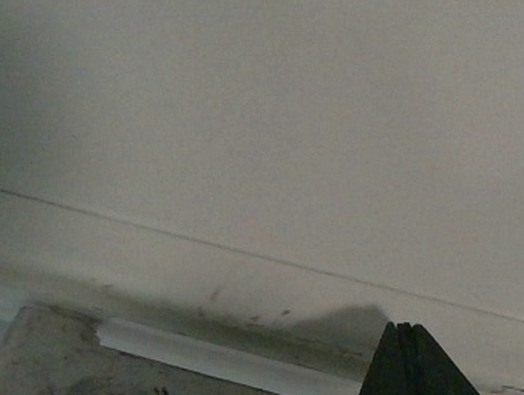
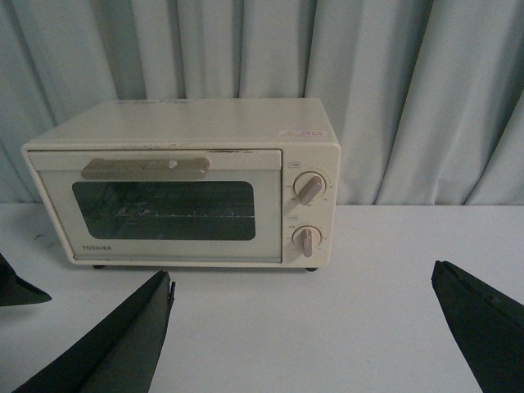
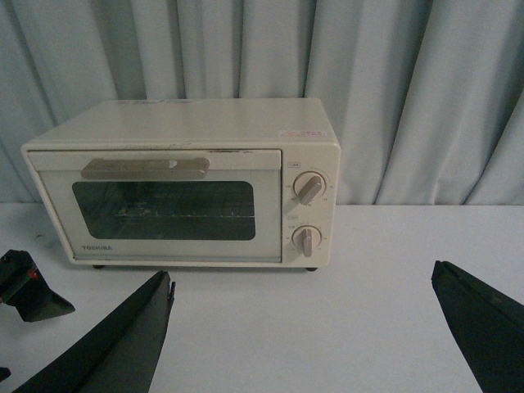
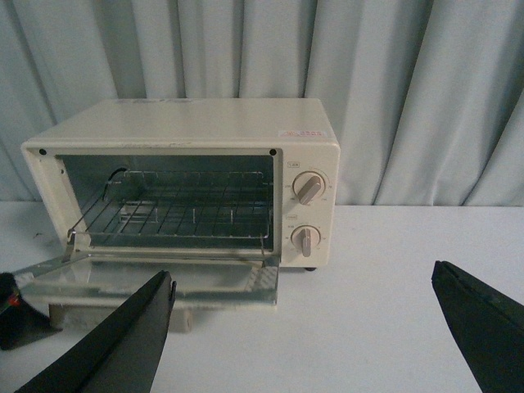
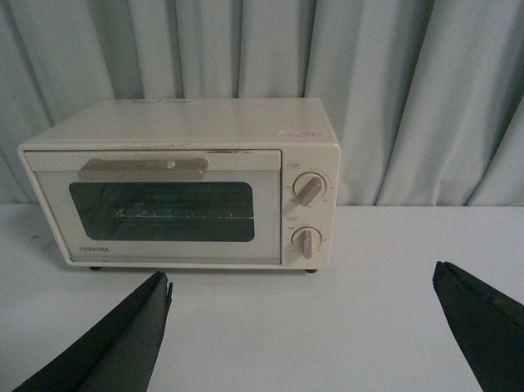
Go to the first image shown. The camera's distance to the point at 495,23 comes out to 0.157 metres.
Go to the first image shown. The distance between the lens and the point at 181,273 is 0.115 metres.
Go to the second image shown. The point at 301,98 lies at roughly 0.517 metres from the camera.
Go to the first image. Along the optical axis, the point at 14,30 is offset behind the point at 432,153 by 0.024 metres.
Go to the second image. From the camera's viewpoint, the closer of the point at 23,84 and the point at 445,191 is the point at 23,84.
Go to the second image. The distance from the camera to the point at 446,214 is 0.611 metres.
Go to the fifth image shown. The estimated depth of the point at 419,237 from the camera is 0.558 metres.
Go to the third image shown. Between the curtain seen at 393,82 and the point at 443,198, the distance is 0.262 metres.
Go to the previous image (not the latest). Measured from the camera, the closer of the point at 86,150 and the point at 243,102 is the point at 86,150.
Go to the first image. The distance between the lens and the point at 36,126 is 0.137 metres.
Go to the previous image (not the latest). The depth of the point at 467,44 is 0.457 metres.
